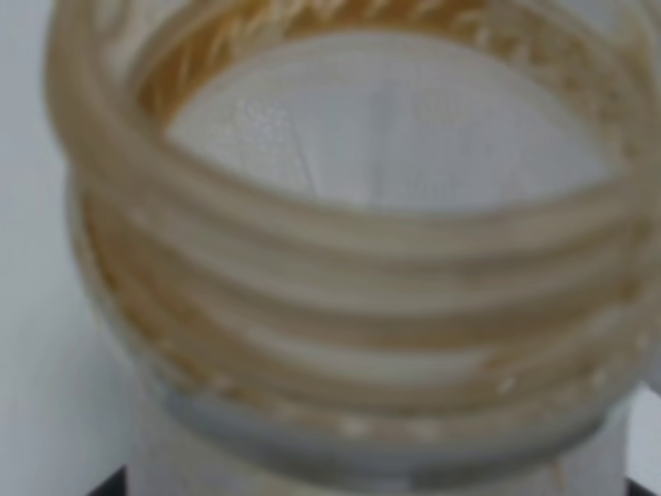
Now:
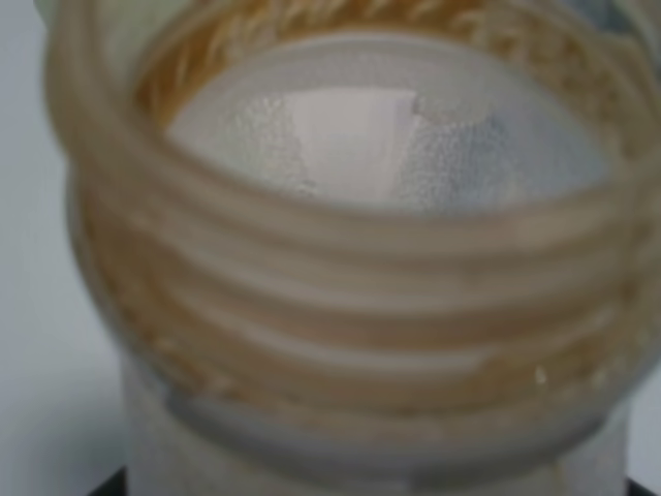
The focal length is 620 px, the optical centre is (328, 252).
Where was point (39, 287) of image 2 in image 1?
out of view
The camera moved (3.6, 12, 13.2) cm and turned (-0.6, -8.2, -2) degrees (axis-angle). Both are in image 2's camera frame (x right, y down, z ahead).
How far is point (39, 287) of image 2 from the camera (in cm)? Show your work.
Match in image 1: out of view, so can't triangulate
Depth ≈ 19.8 cm
